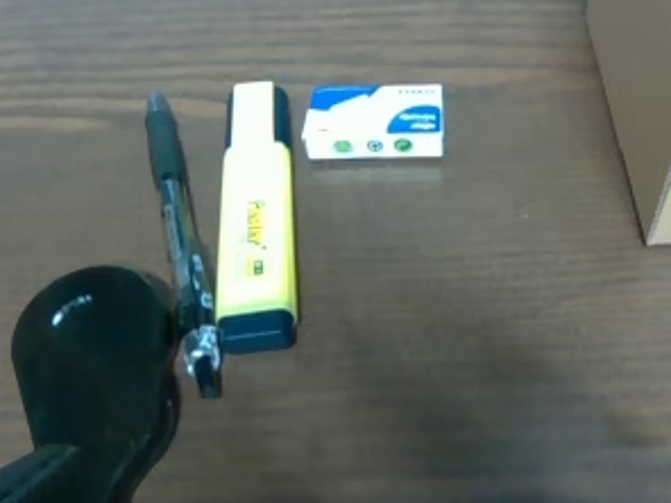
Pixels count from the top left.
Operator: What's the minimum gripper opening that fits around the yellow highlighter, in millimeters?
Robot: 25 millimeters
